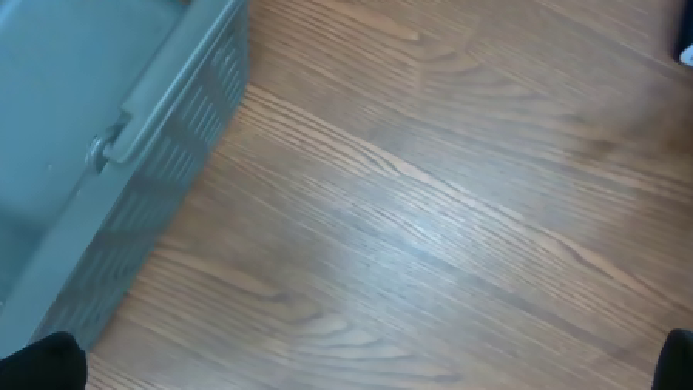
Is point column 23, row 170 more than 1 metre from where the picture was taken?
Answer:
Nope.
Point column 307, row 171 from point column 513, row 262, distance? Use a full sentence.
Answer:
Measured in 3D, the distance from point column 307, row 171 to point column 513, row 262 is 0.215 metres.
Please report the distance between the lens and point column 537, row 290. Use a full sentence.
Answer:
The estimated depth of point column 537, row 290 from the camera is 0.481 metres.
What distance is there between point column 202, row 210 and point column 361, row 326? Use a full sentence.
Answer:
Point column 202, row 210 and point column 361, row 326 sit about 0.182 metres from each other.
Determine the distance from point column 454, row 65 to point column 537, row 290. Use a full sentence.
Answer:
Point column 454, row 65 and point column 537, row 290 sit about 0.234 metres from each other.
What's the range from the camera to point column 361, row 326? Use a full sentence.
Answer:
The range from the camera to point column 361, row 326 is 0.467 metres.
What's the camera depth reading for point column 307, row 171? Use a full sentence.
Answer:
The depth of point column 307, row 171 is 0.475 metres.
